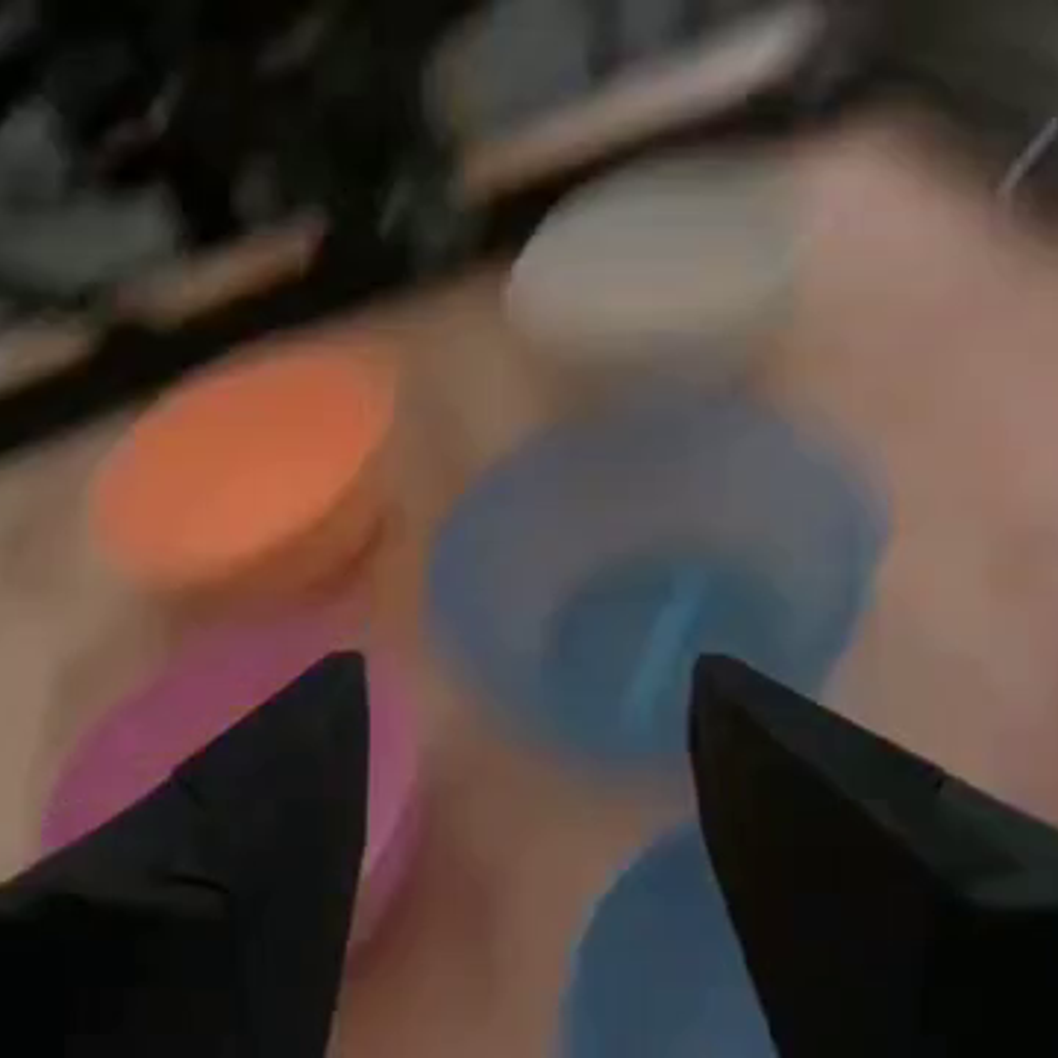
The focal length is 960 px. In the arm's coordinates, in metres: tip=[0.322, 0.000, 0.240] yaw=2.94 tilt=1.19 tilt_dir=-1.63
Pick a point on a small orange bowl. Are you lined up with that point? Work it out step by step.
Small orange bowl: at (236, 498)
Going straight down, the gripper lands: below the picture
Gap right in the picture ≈ -0.198 m
Gap up in the picture ≈ 0.328 m
Picture right, in the arm's axes = (cos(yaw), sin(yaw)) = (cos(2.94), sin(2.94)) = (-0.980, 0.200)
Picture up, in the arm's axes = (-sin(yaw), cos(yaw)) = (-0.200, -0.980)
Move = gap right × picture right + gap up × picture up = -0.198 × (-0.980, 0.200) + 0.328 × (-0.200, -0.980) = (0.128, -0.361) m
Goal = tip + move = (0.322, 0.000) + (0.128, -0.361) = (0.450, -0.361) m
Distance to move = √(0.128² + (-0.361)²) = 0.383 m
Lined up (within 0.02 m)? 0.383 ≥ 0.02, so no
